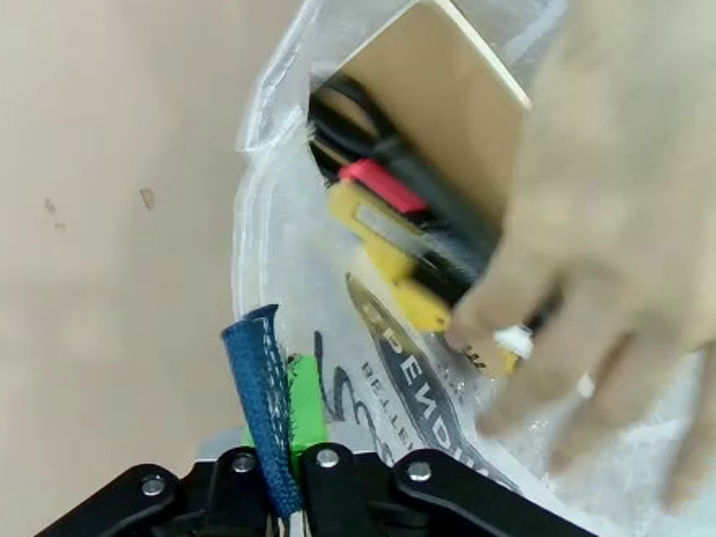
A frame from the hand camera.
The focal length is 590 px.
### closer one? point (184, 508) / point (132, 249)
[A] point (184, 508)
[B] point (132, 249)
A

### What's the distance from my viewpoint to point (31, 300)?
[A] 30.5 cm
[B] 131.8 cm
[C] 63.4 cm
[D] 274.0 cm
A

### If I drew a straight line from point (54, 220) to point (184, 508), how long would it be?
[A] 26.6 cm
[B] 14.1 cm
A

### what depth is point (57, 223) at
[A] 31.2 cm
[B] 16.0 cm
A

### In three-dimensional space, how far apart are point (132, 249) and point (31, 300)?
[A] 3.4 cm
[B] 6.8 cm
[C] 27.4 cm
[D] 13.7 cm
B

